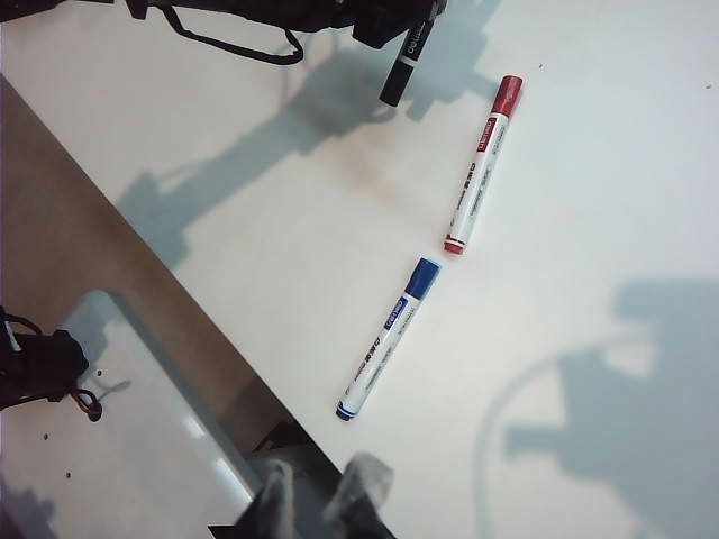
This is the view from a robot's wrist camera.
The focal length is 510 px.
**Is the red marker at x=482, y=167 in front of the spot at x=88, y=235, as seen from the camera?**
Yep

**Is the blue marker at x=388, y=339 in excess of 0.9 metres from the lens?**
Nope

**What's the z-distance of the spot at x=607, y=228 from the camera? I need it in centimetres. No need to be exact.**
37

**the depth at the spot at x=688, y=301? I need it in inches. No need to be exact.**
14

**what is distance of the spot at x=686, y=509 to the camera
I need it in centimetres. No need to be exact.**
33

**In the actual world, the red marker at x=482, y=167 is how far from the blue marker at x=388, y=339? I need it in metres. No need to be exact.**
0.15

